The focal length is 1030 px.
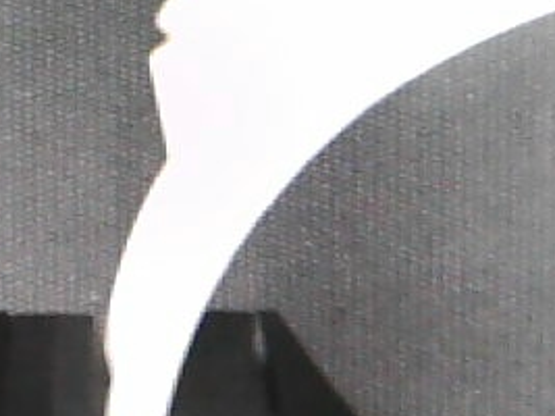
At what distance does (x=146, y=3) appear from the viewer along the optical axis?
0.230m

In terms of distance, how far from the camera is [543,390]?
0.810 feet

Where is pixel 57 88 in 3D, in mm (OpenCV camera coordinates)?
(-50, -27, 232)

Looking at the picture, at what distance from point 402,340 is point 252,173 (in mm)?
146

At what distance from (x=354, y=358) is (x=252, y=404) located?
145 millimetres

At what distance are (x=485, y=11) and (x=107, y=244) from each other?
148 millimetres

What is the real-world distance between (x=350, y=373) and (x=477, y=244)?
0.134 ft

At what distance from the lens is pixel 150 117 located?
23.4 centimetres

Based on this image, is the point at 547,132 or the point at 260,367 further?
the point at 547,132

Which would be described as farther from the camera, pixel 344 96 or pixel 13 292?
pixel 13 292

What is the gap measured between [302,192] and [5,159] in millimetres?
69

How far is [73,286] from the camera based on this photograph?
238mm

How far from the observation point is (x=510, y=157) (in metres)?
0.238

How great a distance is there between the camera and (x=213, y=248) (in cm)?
10.5

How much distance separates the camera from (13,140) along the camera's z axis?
0.233 metres

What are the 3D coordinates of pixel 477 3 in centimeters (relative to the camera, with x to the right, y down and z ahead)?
(2.0, -2.0, 10.5)

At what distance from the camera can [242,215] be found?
0.106 m

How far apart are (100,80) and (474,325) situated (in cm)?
10.1

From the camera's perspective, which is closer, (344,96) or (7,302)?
(344,96)

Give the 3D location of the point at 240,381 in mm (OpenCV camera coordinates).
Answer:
(-4, 17, 103)

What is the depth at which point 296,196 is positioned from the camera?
238 mm
